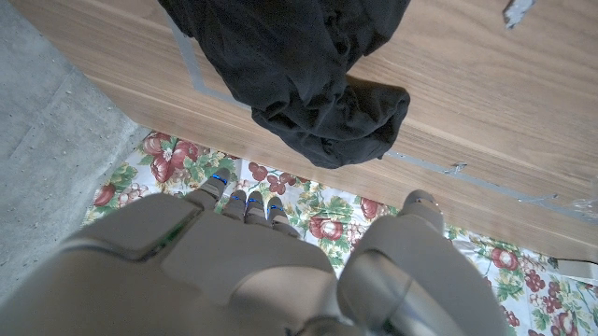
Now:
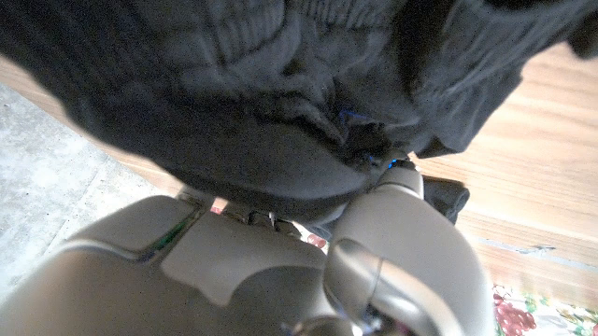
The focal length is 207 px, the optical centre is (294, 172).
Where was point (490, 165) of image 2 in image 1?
[421, 69]
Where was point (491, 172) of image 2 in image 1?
[423, 77]
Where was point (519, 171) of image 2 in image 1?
[441, 75]
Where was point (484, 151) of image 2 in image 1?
[417, 53]
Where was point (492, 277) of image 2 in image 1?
hidden
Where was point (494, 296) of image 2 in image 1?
hidden
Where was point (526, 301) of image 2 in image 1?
[450, 231]
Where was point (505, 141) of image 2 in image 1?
[431, 41]
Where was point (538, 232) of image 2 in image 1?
[456, 147]
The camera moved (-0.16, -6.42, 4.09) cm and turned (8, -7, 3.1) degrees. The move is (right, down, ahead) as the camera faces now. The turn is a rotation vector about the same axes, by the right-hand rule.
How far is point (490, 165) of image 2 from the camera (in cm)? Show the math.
In image 1: (421, 69)
Lens distortion: small, but non-square pixels can throw off triangulation
Depth ≈ 14.7 cm
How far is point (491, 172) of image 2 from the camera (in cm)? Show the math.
In image 1: (423, 77)
Lens distortion: small, but non-square pixels can throw off triangulation
Depth ≈ 15.3 cm
